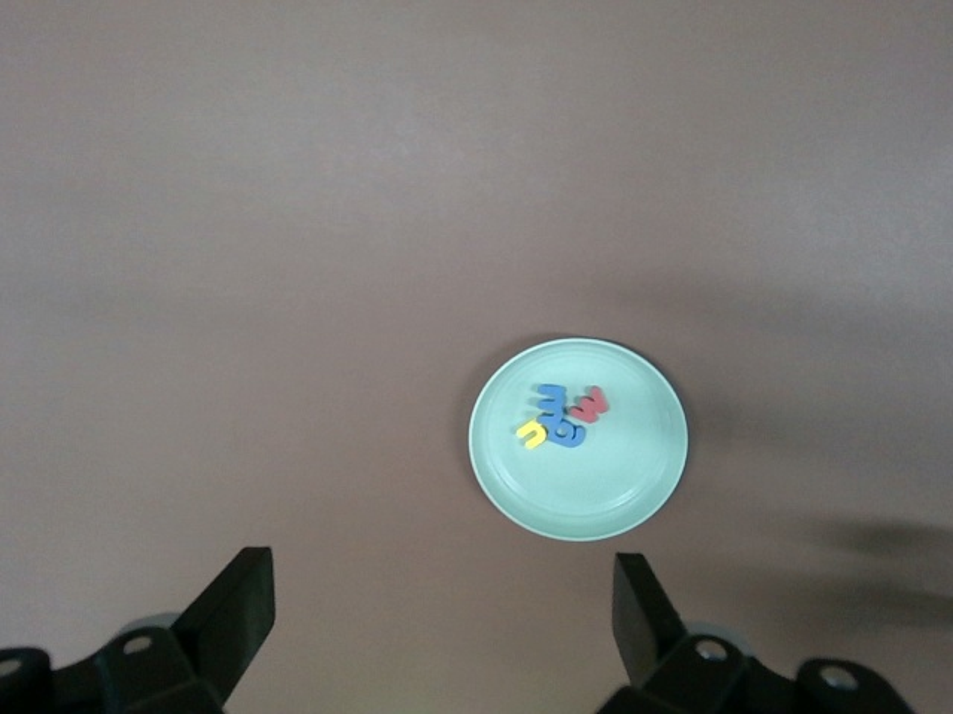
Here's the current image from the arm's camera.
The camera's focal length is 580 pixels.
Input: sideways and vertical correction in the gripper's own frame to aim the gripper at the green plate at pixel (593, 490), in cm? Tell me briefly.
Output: You'd move 12 centimeters to the right and 10 centimeters down.
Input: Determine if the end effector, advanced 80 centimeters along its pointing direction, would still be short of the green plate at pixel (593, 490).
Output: no
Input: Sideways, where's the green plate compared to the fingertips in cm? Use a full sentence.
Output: In the left-right direction, the green plate is displaced from the claw by 12 centimeters to the right.
